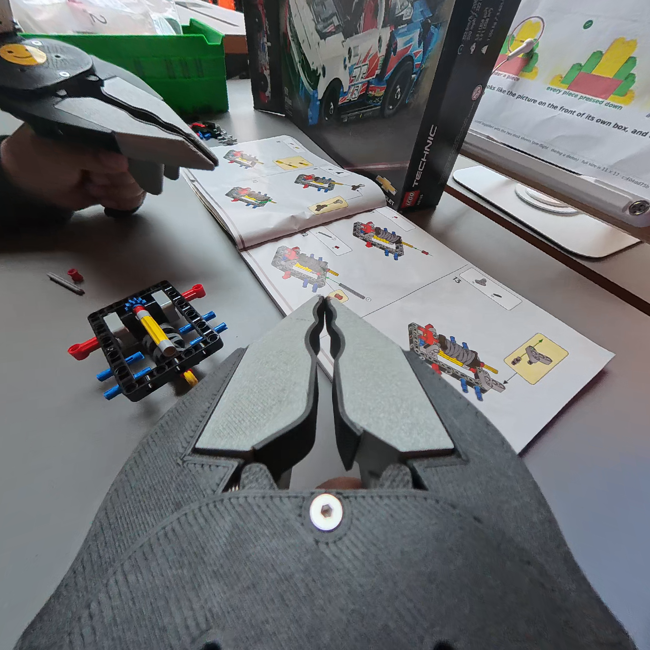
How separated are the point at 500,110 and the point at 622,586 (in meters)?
0.393

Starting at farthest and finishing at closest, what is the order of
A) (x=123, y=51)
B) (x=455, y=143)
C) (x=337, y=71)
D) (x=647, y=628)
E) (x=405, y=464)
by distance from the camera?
(x=123, y=51)
(x=337, y=71)
(x=455, y=143)
(x=647, y=628)
(x=405, y=464)

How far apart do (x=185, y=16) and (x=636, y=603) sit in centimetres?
133.4

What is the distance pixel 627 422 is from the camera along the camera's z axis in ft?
0.613

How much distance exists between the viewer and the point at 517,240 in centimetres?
31.7

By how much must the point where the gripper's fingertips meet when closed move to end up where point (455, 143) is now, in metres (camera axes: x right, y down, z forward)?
(0.140, -0.180, 0.138)

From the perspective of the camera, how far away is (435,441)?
6.6cm

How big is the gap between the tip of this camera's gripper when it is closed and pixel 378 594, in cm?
12.5

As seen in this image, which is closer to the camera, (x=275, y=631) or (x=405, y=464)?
(x=275, y=631)

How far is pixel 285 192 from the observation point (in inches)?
13.08

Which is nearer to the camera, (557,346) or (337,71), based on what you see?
(557,346)

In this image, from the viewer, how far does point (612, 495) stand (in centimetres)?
15.8

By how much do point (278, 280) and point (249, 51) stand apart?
1.679 feet

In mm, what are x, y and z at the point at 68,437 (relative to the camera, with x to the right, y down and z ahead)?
(-151, 66, 160)

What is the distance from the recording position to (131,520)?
0.052 metres

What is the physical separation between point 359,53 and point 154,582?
1.458ft

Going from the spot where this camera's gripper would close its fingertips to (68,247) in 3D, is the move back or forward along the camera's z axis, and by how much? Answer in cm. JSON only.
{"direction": "forward", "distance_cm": 11.0}

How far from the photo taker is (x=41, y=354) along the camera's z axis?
192 mm

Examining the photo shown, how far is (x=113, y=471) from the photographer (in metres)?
0.151

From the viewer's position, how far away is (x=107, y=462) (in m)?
0.154

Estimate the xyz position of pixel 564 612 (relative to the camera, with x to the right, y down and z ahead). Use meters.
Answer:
(0.035, 0.041, 0.039)

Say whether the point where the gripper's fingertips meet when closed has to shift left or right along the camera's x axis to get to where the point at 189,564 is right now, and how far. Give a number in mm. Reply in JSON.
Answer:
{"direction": "left", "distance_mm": 21}

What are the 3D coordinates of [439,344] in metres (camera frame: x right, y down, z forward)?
(0.089, 0.015, 0.213)

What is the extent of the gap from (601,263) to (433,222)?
0.184 m

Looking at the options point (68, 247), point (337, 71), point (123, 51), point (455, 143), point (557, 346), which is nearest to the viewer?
point (557, 346)

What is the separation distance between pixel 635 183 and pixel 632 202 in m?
0.022

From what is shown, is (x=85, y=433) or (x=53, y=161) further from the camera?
(x=53, y=161)
